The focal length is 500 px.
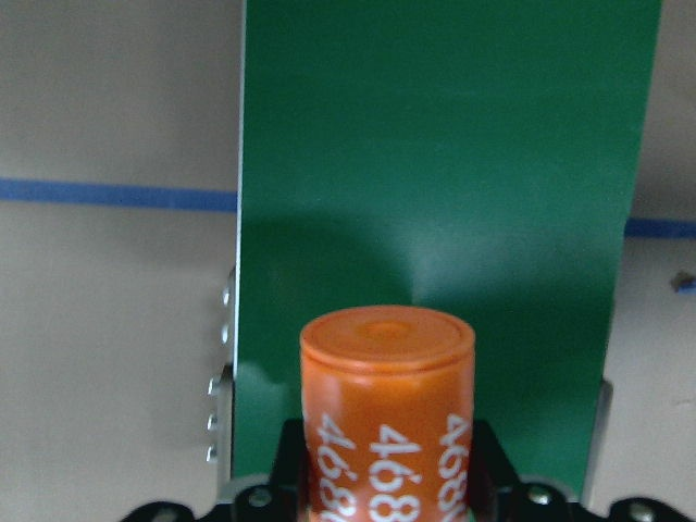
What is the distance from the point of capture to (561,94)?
0.183 meters

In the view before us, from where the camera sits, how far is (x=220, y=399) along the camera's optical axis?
193mm

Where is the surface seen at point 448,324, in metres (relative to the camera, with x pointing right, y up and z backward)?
(0.026, -0.018, -0.137)

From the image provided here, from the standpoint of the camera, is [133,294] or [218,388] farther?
[133,294]

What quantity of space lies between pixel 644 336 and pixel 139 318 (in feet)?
0.914

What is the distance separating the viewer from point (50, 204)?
23.8cm

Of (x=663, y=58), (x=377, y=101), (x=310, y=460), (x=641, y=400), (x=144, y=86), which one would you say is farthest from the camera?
(x=641, y=400)

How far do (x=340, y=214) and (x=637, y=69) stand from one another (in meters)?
0.121

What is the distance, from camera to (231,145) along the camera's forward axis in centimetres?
24.2

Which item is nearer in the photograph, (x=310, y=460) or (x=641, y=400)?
(x=310, y=460)

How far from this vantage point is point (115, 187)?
0.239 m

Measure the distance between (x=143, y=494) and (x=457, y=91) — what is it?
10.10 inches

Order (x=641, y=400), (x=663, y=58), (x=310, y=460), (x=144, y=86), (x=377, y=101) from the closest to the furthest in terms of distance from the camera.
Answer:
(x=310, y=460), (x=377, y=101), (x=144, y=86), (x=663, y=58), (x=641, y=400)

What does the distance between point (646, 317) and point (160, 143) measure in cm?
27.9

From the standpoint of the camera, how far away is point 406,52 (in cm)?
17.5

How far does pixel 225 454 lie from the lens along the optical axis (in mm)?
197

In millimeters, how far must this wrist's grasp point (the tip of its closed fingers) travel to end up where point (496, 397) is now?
63

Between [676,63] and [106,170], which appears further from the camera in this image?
[676,63]

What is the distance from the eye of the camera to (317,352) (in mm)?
124

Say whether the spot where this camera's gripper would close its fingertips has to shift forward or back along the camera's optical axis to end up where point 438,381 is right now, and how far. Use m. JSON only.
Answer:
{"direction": "back", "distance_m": 0.043}

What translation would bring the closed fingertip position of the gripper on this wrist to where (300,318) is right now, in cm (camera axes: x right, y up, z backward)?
(-3.1, 3.7, -2.8)

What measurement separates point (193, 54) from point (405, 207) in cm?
12.9

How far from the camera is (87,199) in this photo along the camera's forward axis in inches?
9.40

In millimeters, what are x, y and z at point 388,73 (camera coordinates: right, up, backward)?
(13, 65, -176)

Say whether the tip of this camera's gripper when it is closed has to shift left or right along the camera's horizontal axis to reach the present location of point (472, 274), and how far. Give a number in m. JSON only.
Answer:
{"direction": "right", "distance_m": 0.034}

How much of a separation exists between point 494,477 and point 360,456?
0.033 m

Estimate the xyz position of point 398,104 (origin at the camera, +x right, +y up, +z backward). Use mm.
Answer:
(16, 55, -178)
